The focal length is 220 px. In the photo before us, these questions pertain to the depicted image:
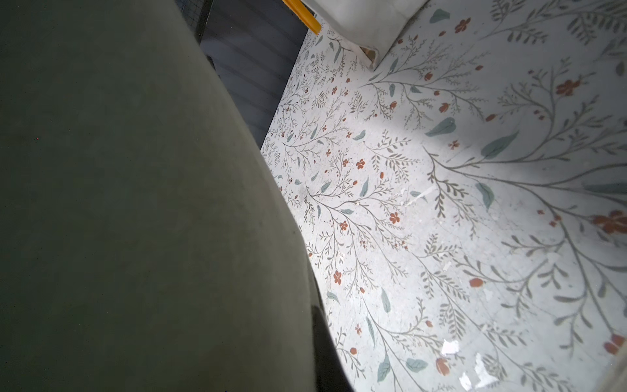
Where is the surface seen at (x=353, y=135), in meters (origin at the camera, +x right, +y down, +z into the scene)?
(0.087, -0.094, 0.387)

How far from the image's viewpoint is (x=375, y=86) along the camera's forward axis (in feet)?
1.218

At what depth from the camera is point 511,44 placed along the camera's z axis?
0.224m

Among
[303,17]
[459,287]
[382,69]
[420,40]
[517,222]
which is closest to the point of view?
[517,222]

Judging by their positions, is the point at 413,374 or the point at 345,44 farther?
the point at 345,44

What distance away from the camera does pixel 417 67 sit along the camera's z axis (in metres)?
0.310

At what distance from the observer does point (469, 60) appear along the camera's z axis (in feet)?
0.836

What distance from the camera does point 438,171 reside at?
253 mm

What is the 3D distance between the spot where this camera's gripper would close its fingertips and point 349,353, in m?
0.247

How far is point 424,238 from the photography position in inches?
9.70

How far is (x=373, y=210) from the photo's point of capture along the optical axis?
1.027ft

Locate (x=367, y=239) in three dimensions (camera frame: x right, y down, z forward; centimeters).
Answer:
(8.9, 6.2, 30.7)

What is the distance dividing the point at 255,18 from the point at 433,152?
2.170 feet

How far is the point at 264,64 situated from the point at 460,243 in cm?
71.6

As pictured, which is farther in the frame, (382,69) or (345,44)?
(345,44)

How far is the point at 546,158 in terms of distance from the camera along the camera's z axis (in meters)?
0.183

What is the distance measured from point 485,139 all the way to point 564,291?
0.133m

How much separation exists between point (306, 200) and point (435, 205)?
0.825 feet

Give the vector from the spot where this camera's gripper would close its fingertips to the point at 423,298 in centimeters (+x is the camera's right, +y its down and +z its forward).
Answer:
(12.6, 5.4, 13.7)

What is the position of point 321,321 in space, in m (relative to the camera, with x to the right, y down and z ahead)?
(0.006, 0.045, 0.081)

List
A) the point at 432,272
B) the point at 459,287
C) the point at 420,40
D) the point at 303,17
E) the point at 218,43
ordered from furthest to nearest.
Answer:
the point at 218,43 → the point at 303,17 → the point at 420,40 → the point at 432,272 → the point at 459,287

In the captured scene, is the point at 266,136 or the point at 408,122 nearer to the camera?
the point at 408,122

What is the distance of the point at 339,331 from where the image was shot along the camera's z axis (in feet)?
1.014

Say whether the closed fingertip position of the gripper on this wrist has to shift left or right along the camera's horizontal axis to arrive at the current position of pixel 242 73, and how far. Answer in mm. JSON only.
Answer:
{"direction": "left", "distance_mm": 196}

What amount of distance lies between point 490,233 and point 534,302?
55mm

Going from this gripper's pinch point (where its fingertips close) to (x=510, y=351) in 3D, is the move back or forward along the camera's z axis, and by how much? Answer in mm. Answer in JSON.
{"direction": "forward", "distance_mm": 78}

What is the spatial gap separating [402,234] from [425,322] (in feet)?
0.290
